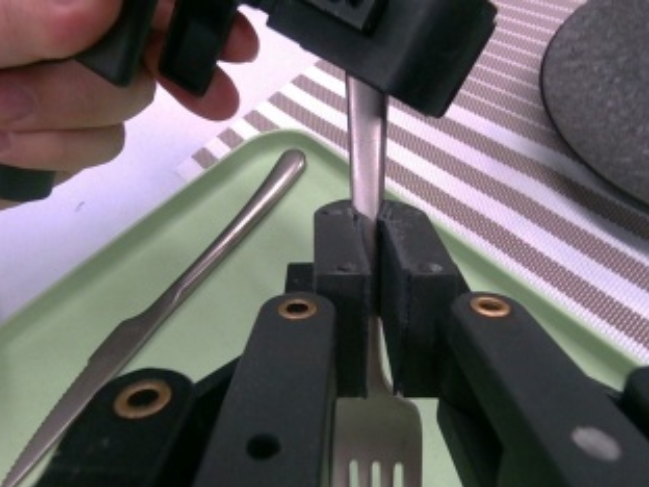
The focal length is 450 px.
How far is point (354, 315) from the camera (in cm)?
8.2
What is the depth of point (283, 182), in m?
0.27
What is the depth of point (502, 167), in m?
0.24
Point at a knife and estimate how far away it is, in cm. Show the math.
Pixel: (175, 302)
Edges: (18, 458), (301, 153)
Apparent span = √((301 − 18)² + (458 − 153)²) = 416 px
Physical span ≈ 21.2 cm
Depth = focal length × physical span ÷ apparent span = 450 × 21.2 ÷ 416 = 22.9 cm
